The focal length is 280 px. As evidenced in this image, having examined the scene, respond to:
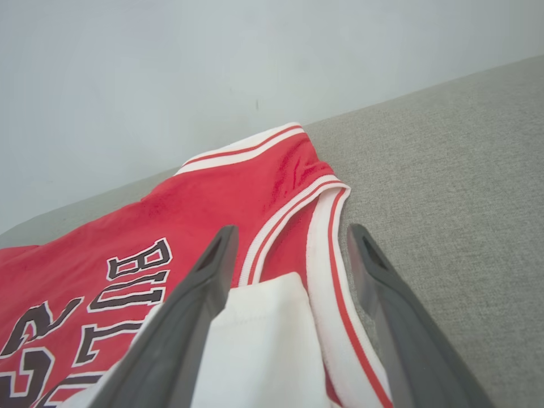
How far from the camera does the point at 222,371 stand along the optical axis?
12.2cm

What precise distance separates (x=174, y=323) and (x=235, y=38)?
0.421 m

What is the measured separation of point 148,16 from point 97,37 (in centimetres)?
9.5

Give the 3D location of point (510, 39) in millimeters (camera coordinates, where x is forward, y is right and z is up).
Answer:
(324, 312, 217)

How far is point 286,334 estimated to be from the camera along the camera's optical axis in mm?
123

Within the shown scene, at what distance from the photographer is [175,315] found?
7.0 centimetres

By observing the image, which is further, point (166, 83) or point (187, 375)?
point (166, 83)

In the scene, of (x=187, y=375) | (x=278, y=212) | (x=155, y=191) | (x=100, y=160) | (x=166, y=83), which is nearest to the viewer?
(x=187, y=375)

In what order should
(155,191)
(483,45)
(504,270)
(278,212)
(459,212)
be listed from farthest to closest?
(483,45) > (155,191) > (278,212) > (459,212) > (504,270)

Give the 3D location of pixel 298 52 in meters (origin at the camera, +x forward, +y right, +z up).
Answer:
(0.392, 0.037, 0.216)

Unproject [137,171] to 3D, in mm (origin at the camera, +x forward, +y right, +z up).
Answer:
(598, -272, 65)

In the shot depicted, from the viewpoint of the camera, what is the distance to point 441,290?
0.116 meters

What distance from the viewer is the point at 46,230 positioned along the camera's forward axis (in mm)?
384

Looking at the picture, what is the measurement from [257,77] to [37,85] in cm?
39.2

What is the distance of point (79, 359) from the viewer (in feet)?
0.568

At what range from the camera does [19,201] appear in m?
0.731

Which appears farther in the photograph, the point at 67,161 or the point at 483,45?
the point at 67,161

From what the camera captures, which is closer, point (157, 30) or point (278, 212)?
point (278, 212)

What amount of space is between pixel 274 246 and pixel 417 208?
0.087 m

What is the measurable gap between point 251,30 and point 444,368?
0.436 meters

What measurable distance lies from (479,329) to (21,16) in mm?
654

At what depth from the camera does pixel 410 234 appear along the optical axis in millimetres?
142

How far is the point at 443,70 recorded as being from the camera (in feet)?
1.200
